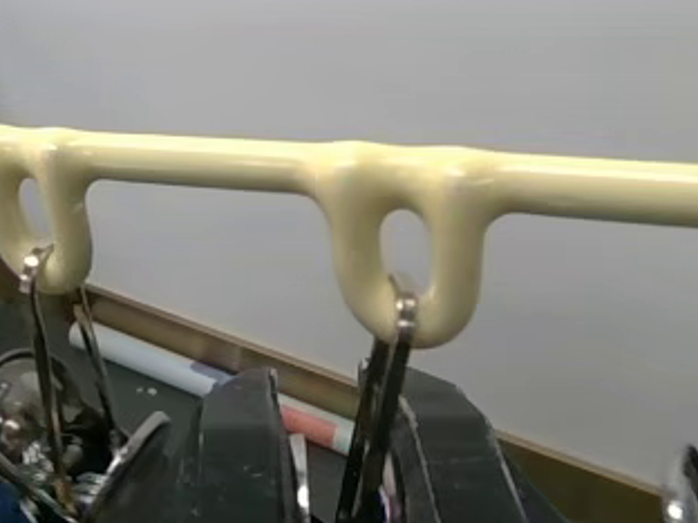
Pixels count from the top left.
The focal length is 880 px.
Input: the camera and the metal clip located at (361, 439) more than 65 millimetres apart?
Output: yes
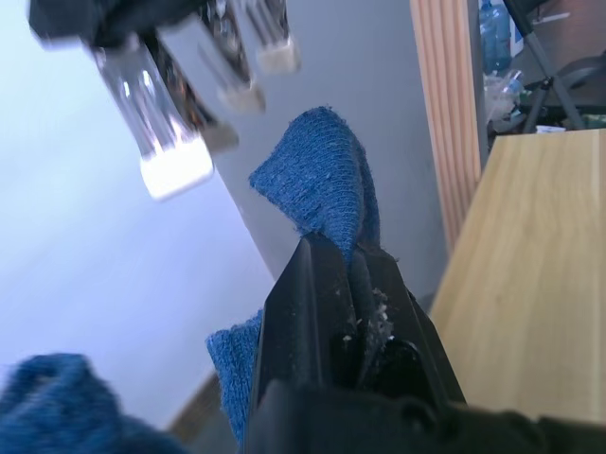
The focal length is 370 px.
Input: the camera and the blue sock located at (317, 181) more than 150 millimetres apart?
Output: no
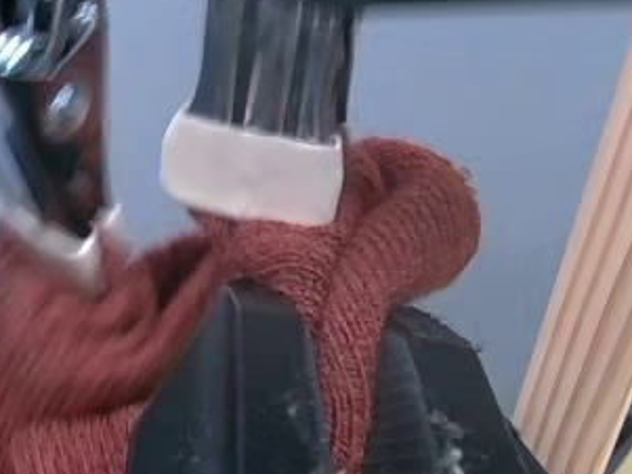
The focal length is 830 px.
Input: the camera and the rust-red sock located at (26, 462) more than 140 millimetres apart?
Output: no
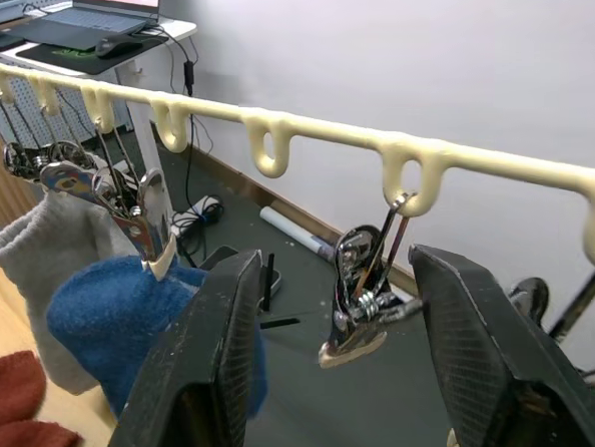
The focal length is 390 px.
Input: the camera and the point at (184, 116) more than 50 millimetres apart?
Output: yes
